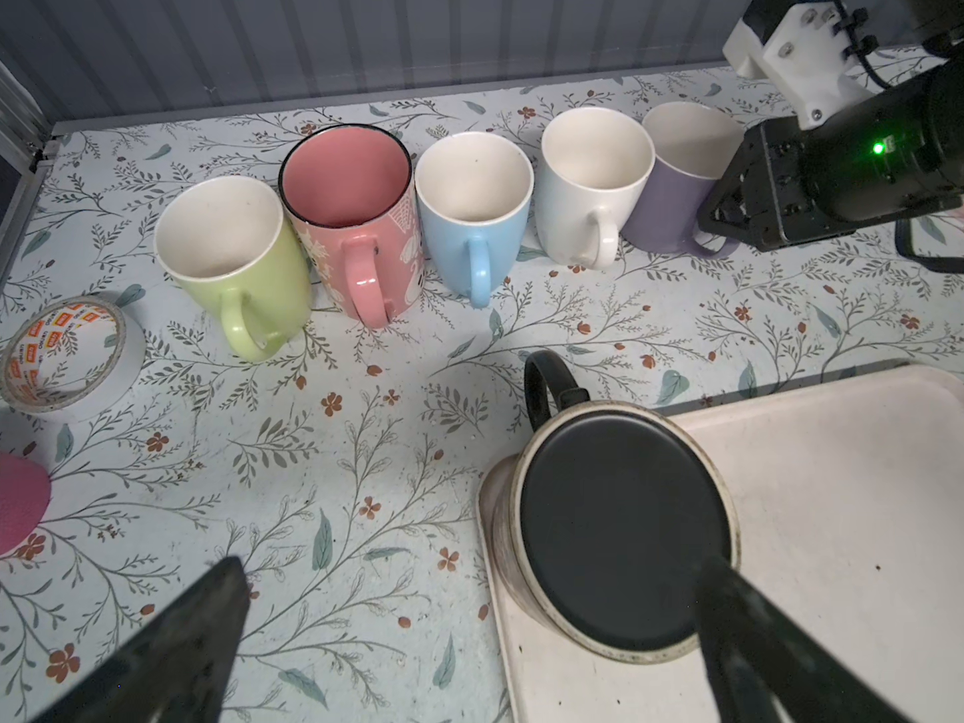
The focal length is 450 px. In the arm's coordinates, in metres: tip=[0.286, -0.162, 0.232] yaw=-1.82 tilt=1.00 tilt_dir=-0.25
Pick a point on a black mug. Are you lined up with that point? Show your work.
Black mug: pixel (611, 518)
Spot straight below the gripper: (468, 602)
Error right in the picture ~ 0.064 m
Error up in the picture ~ 0.028 m
Picture right, in the arm's axes = (cos(yaw), sin(yaw)) = (cos(-1.82), sin(-1.82)) = (-0.247, -0.969)
Picture up, in the arm's axes = (-sin(yaw), cos(yaw)) = (0.969, -0.247)
Move = error right * picture right + error up * picture up = 0.064 * (-0.247, -0.969) + 0.028 * (0.969, -0.247) = (0.011, -0.069) m
Target = tip + move = (0.286, -0.162) + (0.011, -0.069) = (0.297, -0.231) m
Length of the move = sqrt(0.011**2 + (-0.069)**2) = 0.070 m
Lined up (within 0.02 m)? 0.070 >= 0.02, so no
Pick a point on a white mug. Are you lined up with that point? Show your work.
White mug: pixel (598, 149)
Spot straight below the gripper: (468, 602)
Error right in the picture ~ 0.108 m
Error up in the picture ~ 0.291 m
Picture right, in the arm's axes = (cos(yaw), sin(yaw)) = (cos(-1.82), sin(-1.82)) = (-0.247, -0.969)
Picture up, in the arm's axes = (-sin(yaw), cos(yaw)) = (0.969, -0.247)
Move = error right * picture right + error up * picture up = 0.108 * (-0.247, -0.969) + 0.291 * (0.969, -0.247) = (0.255, -0.177) m
Target = tip + move = (0.286, -0.162) + (0.255, -0.177) = (0.541, -0.339) m
Length of the move = sqrt(0.255**2 + (-0.177)**2) = 0.310 m
Lined up (within 0.02 m)? 0.310 >= 0.02, so no
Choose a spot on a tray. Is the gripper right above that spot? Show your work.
Tray: pixel (913, 546)
Spot straight below the gripper: (468, 602)
Error right in the picture ~ 0.294 m
Error up in the picture ~ 0.025 m
Picture right, in the arm's axes = (cos(yaw), sin(yaw)) = (cos(-1.82), sin(-1.82)) = (-0.247, -0.969)
Picture up, in the arm's axes = (-sin(yaw), cos(yaw)) = (0.969, -0.247)
Move = error right * picture right + error up * picture up = 0.294 * (-0.247, -0.969) + 0.025 * (0.969, -0.247) = (-0.048, -0.291) m
Target = tip + move = (0.286, -0.162) + (-0.048, -0.291) = (0.238, -0.453) m
Length of the move = sqrt((-0.048)**2 + (-0.291)**2) = 0.295 m
Lined up (within 0.02 m)? 0.295 >= 0.02, so no
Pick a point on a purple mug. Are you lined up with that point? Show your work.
Purple mug: pixel (696, 136)
Spot straight below the gripper: (468, 602)
Error right in the picture ~ 0.196 m
Error up in the picture ~ 0.314 m
Picture right, in the arm's axes = (cos(yaw), sin(yaw)) = (cos(-1.82), sin(-1.82)) = (-0.247, -0.969)
Picture up, in the arm's axes = (-sin(yaw), cos(yaw)) = (0.969, -0.247)
Move = error right * picture right + error up * picture up = 0.196 * (-0.247, -0.969) + 0.314 * (0.969, -0.247) = (0.256, -0.267) m
Target = tip + move = (0.286, -0.162) + (0.256, -0.267) = (0.542, -0.429) m
Length of the move = sqrt(0.256**2 + (-0.267)**2) = 0.370 m
Lined up (within 0.02 m)? 0.370 >= 0.02, so no
